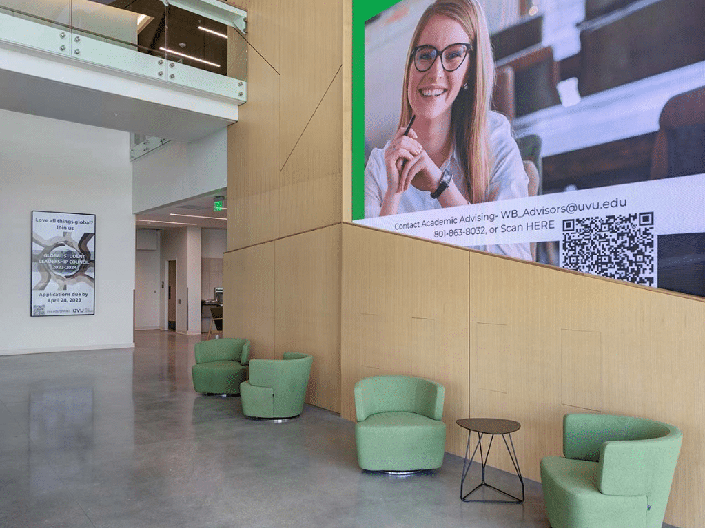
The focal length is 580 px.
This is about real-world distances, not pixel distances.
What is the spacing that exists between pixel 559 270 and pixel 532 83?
1.71m

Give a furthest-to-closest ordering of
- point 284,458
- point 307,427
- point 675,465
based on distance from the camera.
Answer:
point 307,427 > point 284,458 > point 675,465

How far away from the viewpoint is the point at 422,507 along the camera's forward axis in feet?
14.9

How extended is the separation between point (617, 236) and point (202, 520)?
12.5ft

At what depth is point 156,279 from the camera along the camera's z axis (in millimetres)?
19950

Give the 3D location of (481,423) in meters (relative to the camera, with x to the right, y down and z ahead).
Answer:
(1.07, 1.32, 4.89)

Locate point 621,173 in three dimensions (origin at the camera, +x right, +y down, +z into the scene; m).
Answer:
(2.09, -0.71, 4.62)

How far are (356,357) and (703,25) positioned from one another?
4743 millimetres

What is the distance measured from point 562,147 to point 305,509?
11.9 feet

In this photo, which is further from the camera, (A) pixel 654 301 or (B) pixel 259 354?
(B) pixel 259 354

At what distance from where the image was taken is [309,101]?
26.5ft

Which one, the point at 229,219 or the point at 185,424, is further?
the point at 229,219

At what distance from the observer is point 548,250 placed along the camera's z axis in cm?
511

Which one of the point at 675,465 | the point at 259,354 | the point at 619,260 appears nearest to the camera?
the point at 675,465

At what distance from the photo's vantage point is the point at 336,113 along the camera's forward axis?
24.7 feet

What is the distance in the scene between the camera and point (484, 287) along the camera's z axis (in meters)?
5.61

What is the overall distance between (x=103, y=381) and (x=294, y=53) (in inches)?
245

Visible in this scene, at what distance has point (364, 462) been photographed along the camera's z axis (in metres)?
5.25

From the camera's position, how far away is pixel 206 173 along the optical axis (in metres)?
11.2

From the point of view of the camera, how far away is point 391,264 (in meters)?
6.70

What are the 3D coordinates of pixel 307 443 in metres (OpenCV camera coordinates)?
(-0.49, 1.93, 6.26)

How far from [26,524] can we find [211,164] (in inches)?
313

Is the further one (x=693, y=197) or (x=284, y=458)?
(x=284, y=458)
